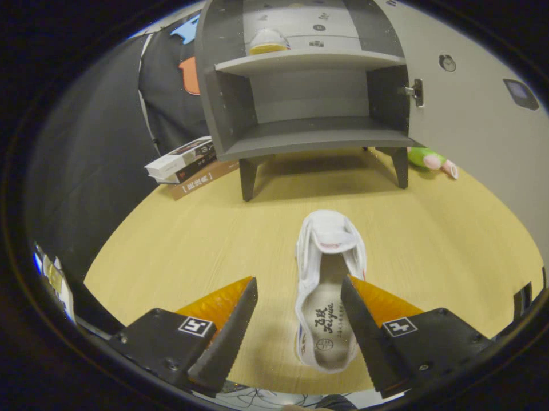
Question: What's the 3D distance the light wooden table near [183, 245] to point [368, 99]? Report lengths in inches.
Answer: 24.0 in

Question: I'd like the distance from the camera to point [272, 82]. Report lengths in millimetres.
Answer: 414 mm

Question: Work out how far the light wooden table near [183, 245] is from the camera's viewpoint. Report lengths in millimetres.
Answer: 305 mm

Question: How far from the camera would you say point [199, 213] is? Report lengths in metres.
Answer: 0.394 m

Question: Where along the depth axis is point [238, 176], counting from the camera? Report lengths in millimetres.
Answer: 527 mm

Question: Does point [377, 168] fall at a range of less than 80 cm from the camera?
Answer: yes

